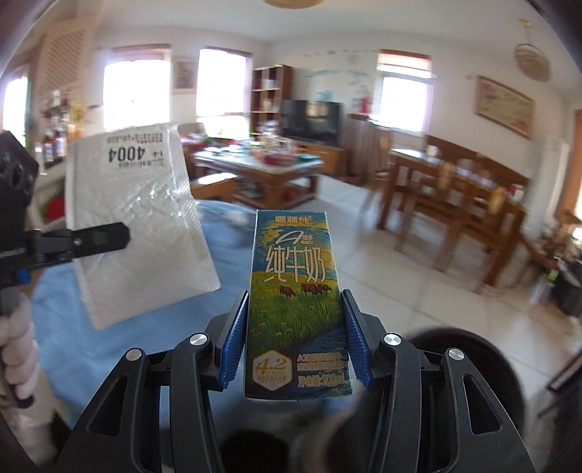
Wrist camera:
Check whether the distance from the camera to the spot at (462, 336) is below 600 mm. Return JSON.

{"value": true}

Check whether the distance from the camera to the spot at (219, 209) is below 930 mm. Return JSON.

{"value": true}

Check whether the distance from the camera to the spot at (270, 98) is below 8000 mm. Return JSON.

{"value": true}

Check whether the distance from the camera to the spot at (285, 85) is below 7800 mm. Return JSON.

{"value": true}

